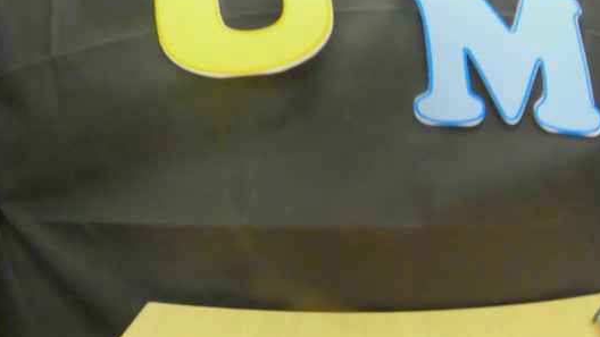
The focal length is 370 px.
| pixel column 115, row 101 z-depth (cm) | 59.5 |
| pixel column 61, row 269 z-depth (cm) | 63.3 |
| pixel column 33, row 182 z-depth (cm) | 60.7 |
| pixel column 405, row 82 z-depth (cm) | 60.0 |
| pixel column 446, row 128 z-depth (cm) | 60.0 |
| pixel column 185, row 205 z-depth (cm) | 61.6 |
